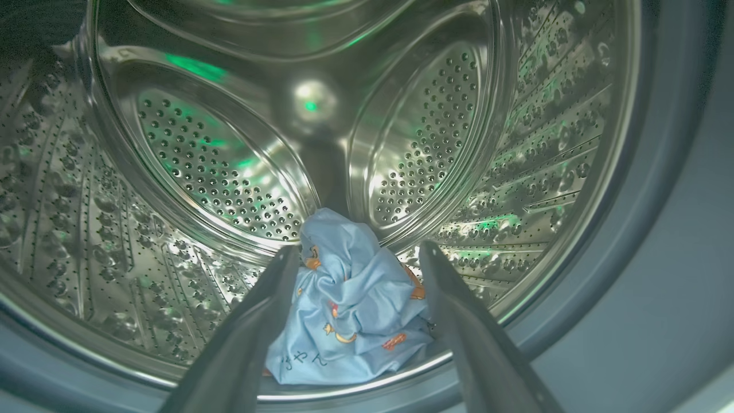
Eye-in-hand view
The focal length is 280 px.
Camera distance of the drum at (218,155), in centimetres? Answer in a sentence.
The camera sees the drum at (218,155) at a depth of 38.3 cm.

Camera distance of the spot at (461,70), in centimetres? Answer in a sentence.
The camera sees the spot at (461,70) at a depth of 36.8 cm.

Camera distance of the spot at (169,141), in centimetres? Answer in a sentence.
The camera sees the spot at (169,141) at a depth of 36.5 cm.

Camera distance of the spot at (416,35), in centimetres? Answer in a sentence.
The camera sees the spot at (416,35) at a depth of 33.7 cm.

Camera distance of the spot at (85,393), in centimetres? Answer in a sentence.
The camera sees the spot at (85,393) at a depth of 13.9 cm.

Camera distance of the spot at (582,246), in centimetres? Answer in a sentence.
The camera sees the spot at (582,246) at a depth of 13.5 cm.

